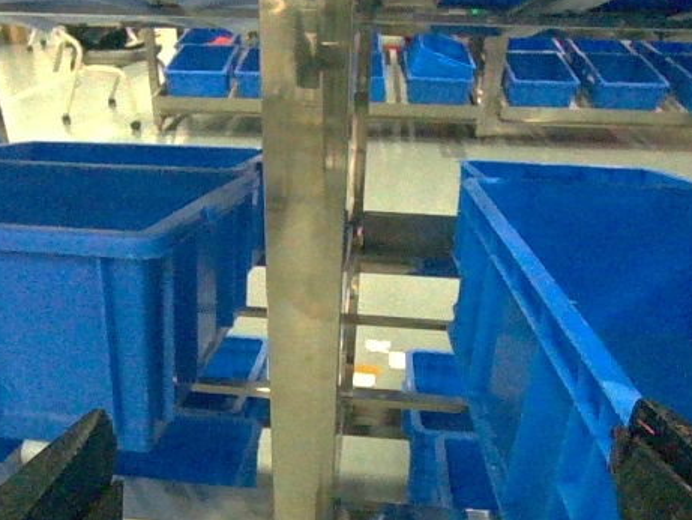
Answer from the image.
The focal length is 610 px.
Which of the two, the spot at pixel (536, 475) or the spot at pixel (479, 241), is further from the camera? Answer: the spot at pixel (479, 241)
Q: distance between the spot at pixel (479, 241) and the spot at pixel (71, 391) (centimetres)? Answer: about 35 cm
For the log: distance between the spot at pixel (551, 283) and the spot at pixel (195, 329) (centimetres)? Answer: about 30 cm
